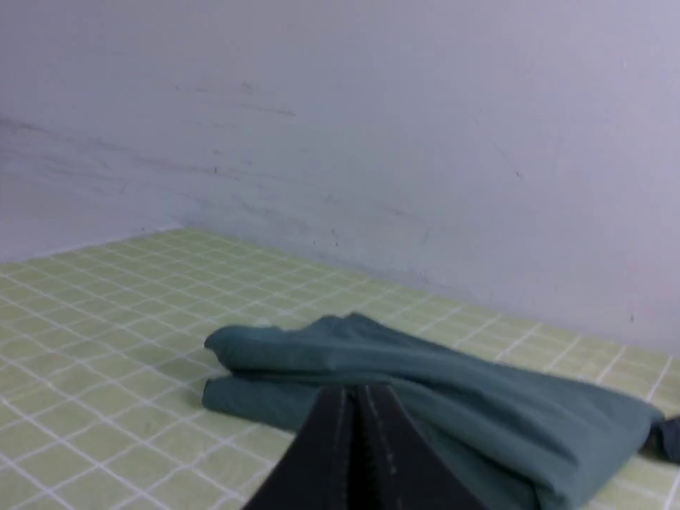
### What's the distance from my viewpoint to pixel (x=80, y=472)?
Roughly 466mm

### Given pixel (x=464, y=457) and pixel (x=620, y=370), return the one closer to the camera.
Pixel (x=464, y=457)

### What depth would a depth sensor at the camera report for pixel (x=106, y=42)?
Roughly 1086mm

### Checking: how far is pixel (x=402, y=166) from my camera right now?
Roughly 840mm

### what is distance of pixel (x=173, y=55) to the camera
Roughly 1013mm

### Checking: how far is pixel (x=425, y=184) from my camera right now?
Roughly 827mm

### how far apart pixel (x=402, y=166) and pixel (x=80, y=472)
Roughly 536mm

